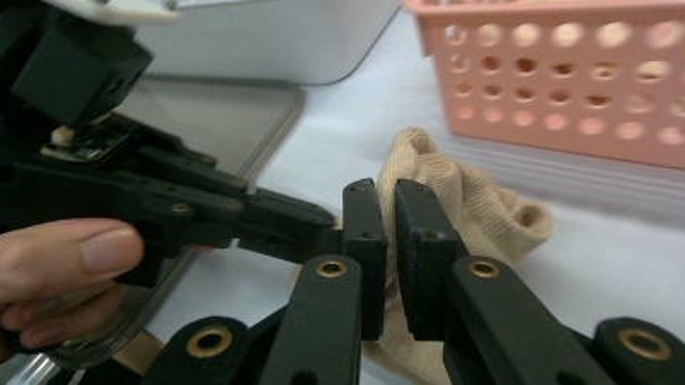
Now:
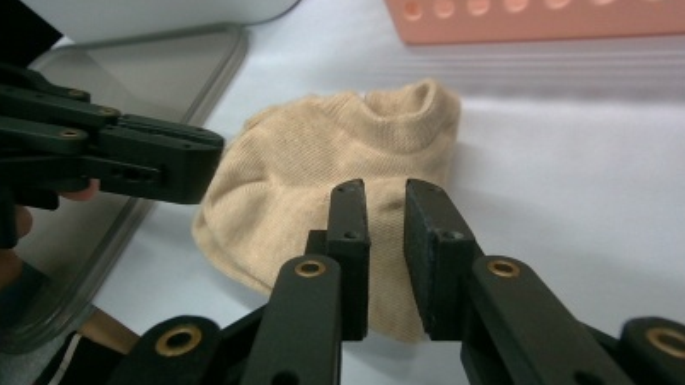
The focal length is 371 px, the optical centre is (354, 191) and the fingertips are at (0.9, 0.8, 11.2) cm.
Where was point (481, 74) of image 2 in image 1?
[519, 173]
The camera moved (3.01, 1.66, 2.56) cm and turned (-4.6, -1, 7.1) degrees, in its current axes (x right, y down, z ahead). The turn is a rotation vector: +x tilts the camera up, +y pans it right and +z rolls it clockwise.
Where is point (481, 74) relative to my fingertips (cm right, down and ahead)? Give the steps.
Same point in image 1: (519, 173)
Lens distortion: small
Corrected for the turn = (519, 173) rotated by (4.6, 1, -7.1) degrees = (523, 122)
Shift in y = 122 − 74 = 48 px
Pixels from centre = 122 − 191 = -69 px
Depth = (focal length × move down − pixels from centre × move ahead) ÷ shift = (371 × 1.66 − (-69) × 2.56) ÷ 48 = (615.86 − (-176.64)) ÷ 48 = 792.5 ÷ 48 = 16.5 cm
Right of the camera = (x − centre x) × depth ÷ focal length = (481 − 354) × 16.5 ÷ 371 = 5.6 cm
Down from the camera = (y − centre y) × depth ÷ focal length = (74 − 191) × 16.5 ÷ 371 = -5.2 cm
Offset = (right, down, depth) − fingertips = (5.6, -5.2, 16.5) − (0.9, 0.8, 11.2) = (4.7, -6.0, 5.3) cm
Between the fingers? no
